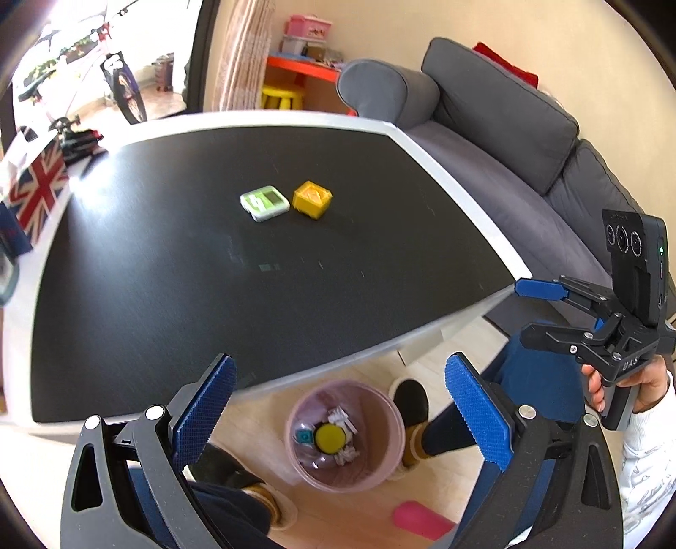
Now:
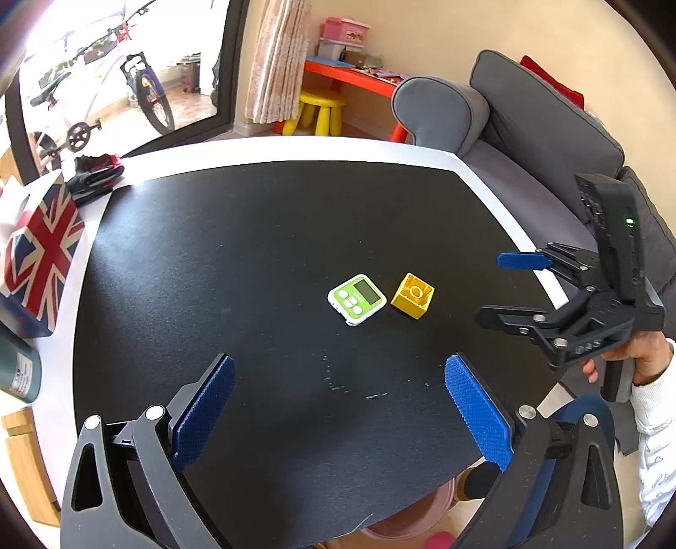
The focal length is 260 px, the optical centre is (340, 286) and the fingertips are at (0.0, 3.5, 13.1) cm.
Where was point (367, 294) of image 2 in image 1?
[274, 199]
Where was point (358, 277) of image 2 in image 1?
[268, 188]
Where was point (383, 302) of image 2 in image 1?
[286, 205]
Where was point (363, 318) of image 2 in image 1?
[267, 215]
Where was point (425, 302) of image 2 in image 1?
[324, 204]
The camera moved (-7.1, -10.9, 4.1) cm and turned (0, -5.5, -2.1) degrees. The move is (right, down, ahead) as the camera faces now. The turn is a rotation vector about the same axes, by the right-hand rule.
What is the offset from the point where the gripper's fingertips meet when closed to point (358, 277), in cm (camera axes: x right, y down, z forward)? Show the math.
Match in image 1: (268, 188)
Lens distortion: too large to triangulate
Depth by eye ≈ 25.4 cm
Right of the camera = (x − centre x) × depth ÷ focal length = (358 − 340) × 25.4 ÷ 260 = 1.8 cm
Down from the camera = (y − centre y) × depth ÷ focal length = (277 − 286) × 25.4 ÷ 260 = -0.9 cm
From the fingertips = (right, down, depth) − fingertips = (1.8, -0.9, 25.4) − (0.0, 3.5, 13.1) = (1.8, -4.4, 12.3) cm
Is that point where the fingertips would close? no
